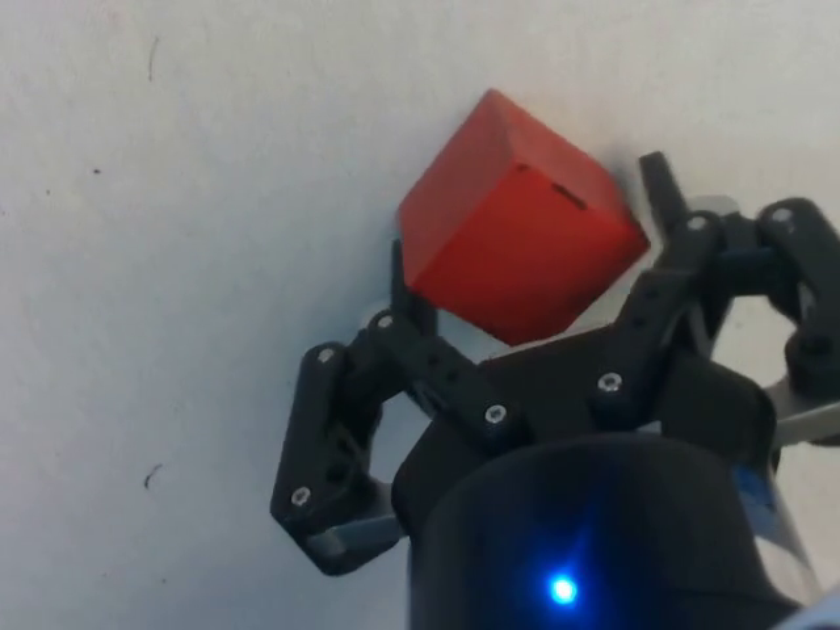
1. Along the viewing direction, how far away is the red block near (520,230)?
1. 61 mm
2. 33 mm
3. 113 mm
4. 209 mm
4
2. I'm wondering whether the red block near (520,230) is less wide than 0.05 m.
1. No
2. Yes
1
